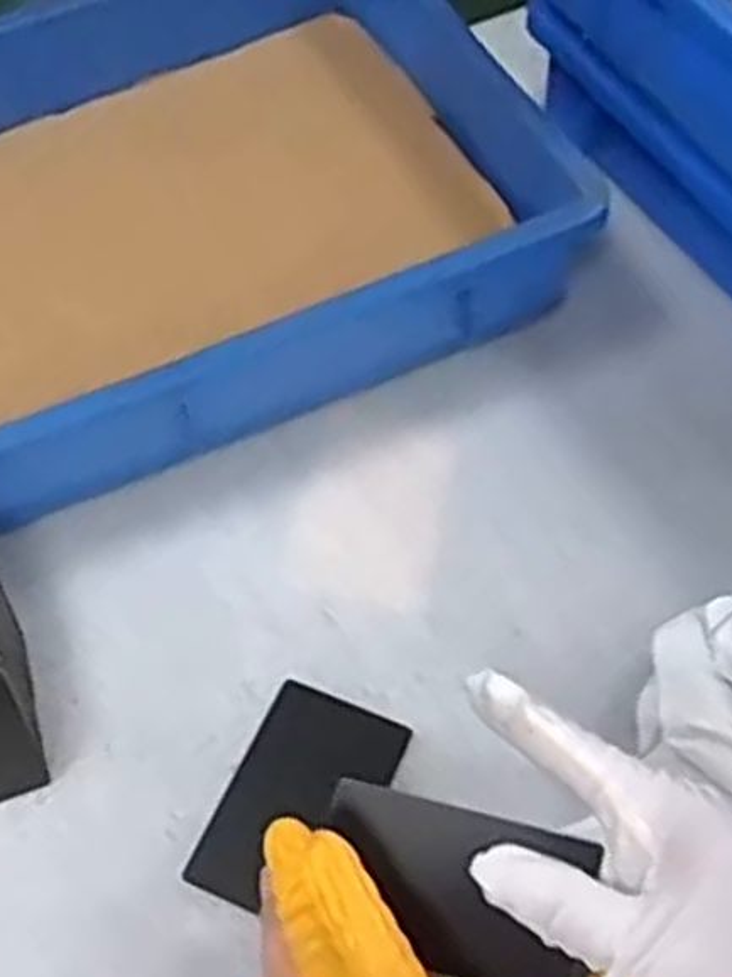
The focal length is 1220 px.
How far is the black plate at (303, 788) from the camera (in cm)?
44.0
